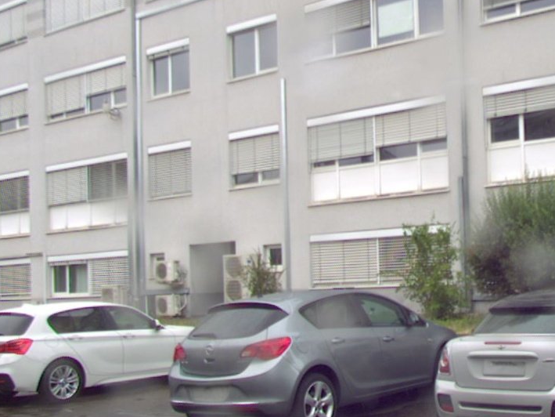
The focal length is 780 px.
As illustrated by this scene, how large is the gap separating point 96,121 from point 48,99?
9.63 ft

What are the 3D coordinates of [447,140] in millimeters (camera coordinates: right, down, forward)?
(4089, -1581, 18490)

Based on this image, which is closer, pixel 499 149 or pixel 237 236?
pixel 499 149

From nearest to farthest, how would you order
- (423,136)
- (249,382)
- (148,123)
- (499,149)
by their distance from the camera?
(249,382) → (499,149) → (423,136) → (148,123)

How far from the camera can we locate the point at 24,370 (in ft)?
37.2

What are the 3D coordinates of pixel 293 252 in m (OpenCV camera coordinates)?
(0.48, 1.16, 21.38)

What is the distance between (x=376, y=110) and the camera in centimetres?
1993

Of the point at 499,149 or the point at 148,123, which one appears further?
the point at 148,123

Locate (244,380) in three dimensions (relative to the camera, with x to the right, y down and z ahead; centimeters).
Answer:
(-31, 164, 771)

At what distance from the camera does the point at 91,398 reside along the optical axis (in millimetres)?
12033

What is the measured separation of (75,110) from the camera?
28.0 metres

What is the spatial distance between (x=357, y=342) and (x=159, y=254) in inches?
671

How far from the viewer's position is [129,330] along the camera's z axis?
1275 cm

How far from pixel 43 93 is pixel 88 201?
4444mm

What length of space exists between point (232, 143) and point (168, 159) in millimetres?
2610

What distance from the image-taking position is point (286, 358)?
7.75 metres

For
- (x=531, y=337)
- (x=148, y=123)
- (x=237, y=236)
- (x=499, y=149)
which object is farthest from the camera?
(x=148, y=123)

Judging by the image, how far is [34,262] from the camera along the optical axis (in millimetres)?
28899

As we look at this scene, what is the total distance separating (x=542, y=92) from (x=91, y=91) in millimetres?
15916

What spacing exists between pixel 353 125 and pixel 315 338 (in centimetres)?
1299

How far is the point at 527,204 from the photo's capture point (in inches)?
503

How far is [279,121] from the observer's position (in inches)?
866

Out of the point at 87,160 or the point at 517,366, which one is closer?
the point at 517,366
